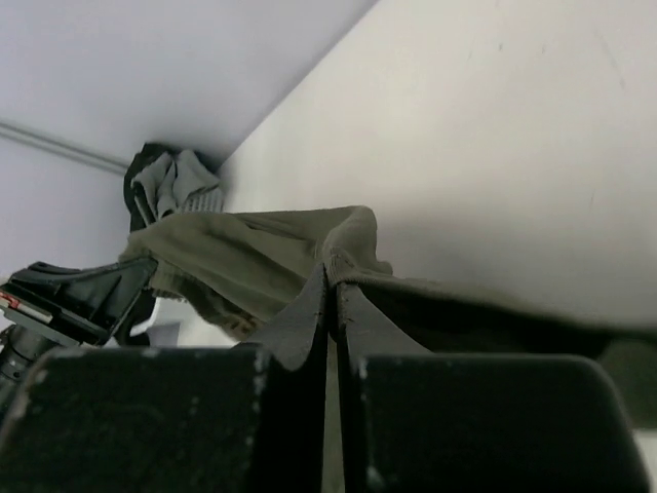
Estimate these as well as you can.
| the spot at <254, 37> depth from viewpoint | 60.4 cm |
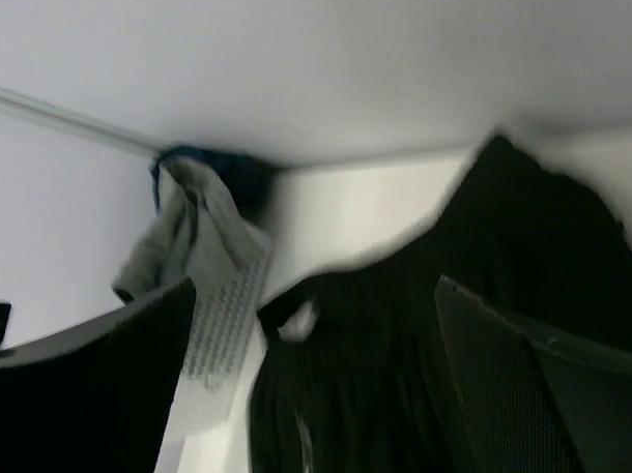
| the spot at <247, 179> depth from viewpoint | 55.0 cm |
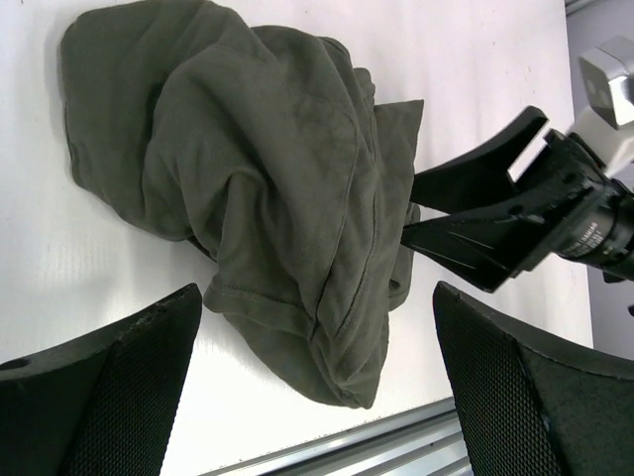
| the spot at <468, 79> depth from viewpoint | 50.4 cm |
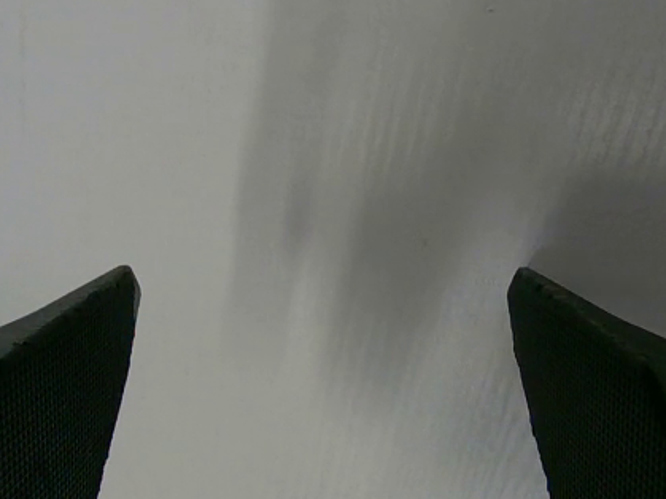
| the spot at <223, 361> depth from viewpoint | 22.7 cm |
